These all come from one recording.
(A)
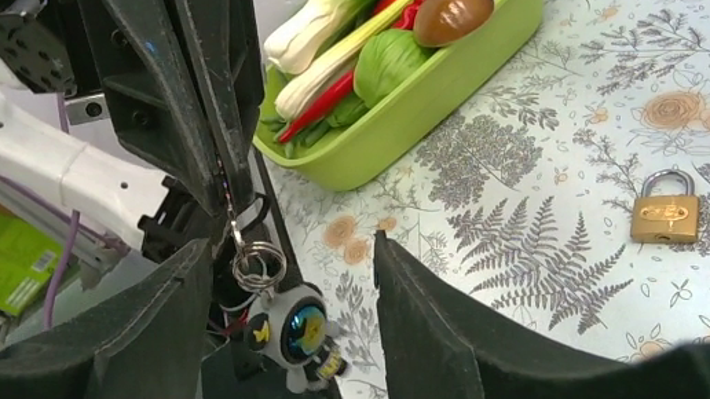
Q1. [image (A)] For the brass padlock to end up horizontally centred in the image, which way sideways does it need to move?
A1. left

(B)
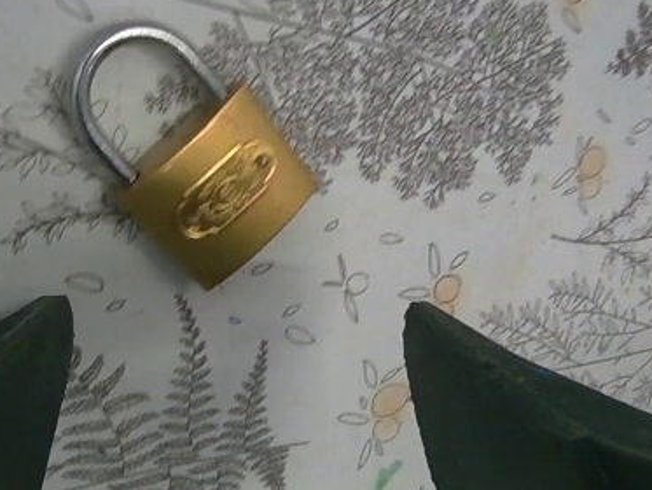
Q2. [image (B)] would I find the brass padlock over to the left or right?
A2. left

